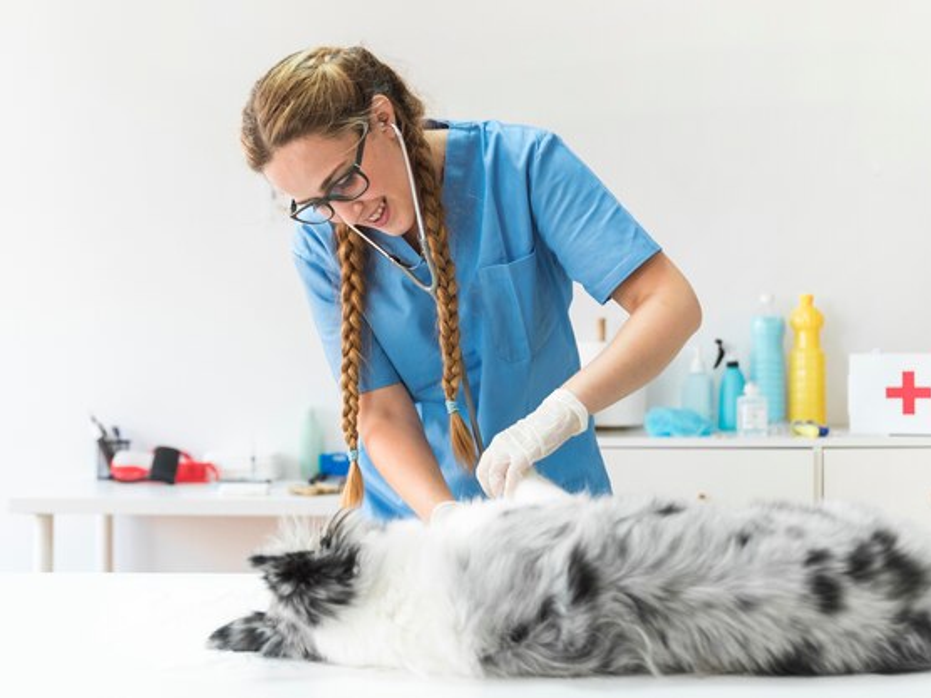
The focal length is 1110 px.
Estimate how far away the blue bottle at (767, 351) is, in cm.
308.4
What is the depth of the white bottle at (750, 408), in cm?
289.3
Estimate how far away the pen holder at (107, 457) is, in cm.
319.5
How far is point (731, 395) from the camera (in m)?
3.062
